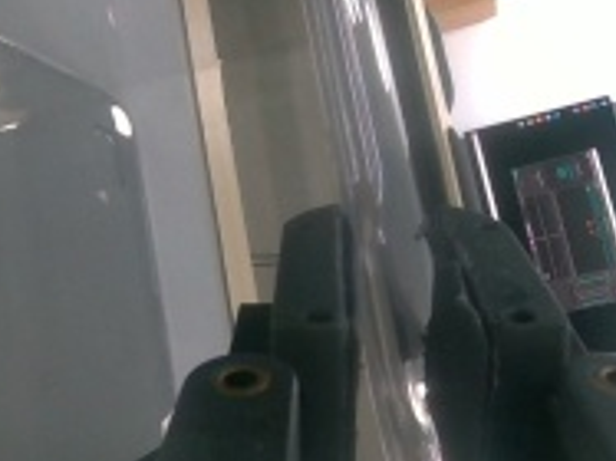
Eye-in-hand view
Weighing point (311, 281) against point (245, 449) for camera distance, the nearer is point (245, 449).
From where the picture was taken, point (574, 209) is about 1.69 meters away.
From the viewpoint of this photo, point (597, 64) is 3.95 meters away.
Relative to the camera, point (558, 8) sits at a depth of 4.03 meters.
